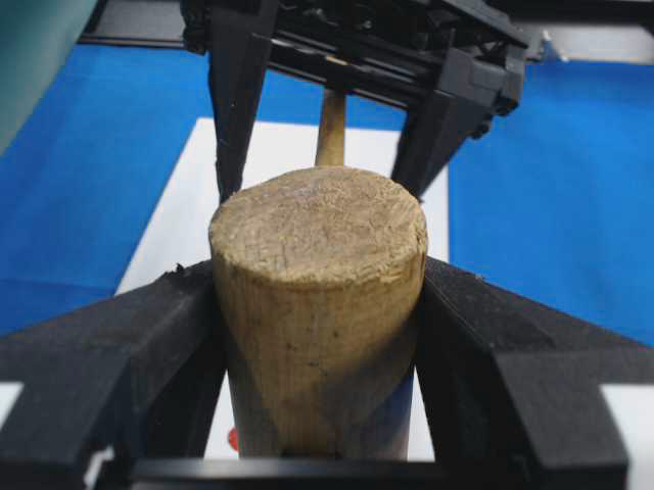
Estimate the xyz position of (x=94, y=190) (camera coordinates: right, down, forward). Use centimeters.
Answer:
(-17.5, -4.0, 51.6)

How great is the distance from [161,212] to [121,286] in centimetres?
7.6

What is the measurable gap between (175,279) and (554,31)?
688 mm

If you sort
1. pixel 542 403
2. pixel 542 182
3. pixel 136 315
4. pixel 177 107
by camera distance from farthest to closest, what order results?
pixel 177 107
pixel 542 182
pixel 136 315
pixel 542 403

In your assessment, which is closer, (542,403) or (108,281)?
(542,403)

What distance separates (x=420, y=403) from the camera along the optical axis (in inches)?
14.64

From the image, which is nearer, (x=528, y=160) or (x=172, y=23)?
(x=528, y=160)

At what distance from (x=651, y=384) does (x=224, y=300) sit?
7.1 cm

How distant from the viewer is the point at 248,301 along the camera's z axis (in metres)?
0.111

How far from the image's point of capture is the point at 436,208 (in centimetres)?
49.2

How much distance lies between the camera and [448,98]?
0.244 m

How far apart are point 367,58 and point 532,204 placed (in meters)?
0.293

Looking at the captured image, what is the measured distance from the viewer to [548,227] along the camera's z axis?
0.481 meters

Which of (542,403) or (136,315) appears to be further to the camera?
(136,315)

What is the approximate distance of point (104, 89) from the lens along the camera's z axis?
623 mm

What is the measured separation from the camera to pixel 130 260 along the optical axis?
0.459 metres

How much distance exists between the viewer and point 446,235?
0.473 metres

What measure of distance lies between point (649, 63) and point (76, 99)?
0.562 meters

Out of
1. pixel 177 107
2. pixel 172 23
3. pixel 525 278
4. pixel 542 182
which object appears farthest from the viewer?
pixel 172 23

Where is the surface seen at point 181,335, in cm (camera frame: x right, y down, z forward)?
(-2.3, 1.6, 11.2)

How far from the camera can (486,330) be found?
0.101 meters

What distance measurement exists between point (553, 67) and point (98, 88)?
445 millimetres

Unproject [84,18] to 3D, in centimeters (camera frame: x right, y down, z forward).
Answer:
(-25.3, -24.4, 70.9)
